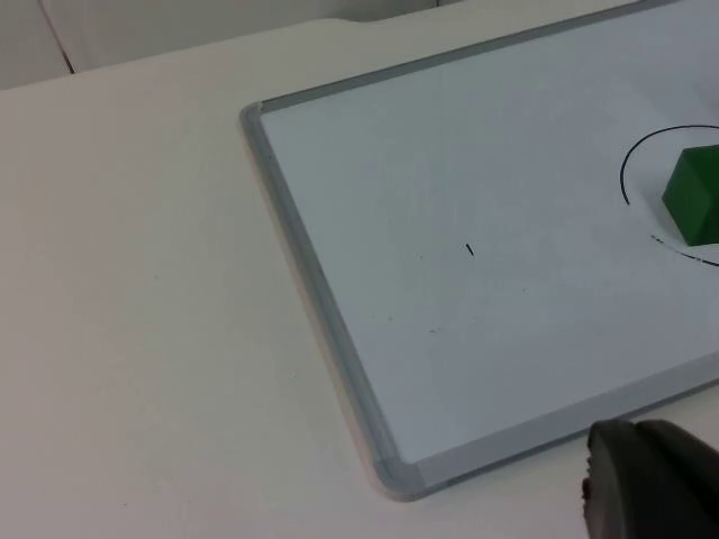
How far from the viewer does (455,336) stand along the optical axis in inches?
18.20

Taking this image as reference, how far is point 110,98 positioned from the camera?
0.665 m

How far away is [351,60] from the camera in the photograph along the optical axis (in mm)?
683

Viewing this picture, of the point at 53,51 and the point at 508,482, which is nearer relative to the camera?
the point at 508,482

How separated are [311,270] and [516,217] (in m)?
0.162

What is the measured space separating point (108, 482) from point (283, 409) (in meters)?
0.111

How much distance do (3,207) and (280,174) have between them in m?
0.229

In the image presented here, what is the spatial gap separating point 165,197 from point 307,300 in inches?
6.61

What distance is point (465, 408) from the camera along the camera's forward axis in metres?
0.428

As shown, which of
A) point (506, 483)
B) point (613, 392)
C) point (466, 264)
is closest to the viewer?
point (506, 483)

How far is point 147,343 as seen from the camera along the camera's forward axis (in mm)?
477

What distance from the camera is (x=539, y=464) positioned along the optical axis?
1.325ft

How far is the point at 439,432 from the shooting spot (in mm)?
419

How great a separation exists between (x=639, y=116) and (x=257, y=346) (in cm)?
38.0

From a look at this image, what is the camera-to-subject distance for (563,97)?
61.7 centimetres

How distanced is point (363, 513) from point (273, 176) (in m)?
0.297

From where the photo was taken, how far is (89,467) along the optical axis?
0.420 meters

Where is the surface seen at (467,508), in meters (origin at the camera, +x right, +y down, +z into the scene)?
(0.058, 0.127, 0.390)

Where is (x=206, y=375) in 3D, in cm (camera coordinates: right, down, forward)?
(-10.4, 6.2, 45.7)

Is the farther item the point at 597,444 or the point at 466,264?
the point at 466,264

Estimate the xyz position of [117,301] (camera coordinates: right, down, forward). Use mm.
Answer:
(-178, 14, 502)

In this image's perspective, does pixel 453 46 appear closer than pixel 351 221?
No

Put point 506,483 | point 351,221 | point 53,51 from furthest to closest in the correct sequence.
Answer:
point 53,51
point 351,221
point 506,483
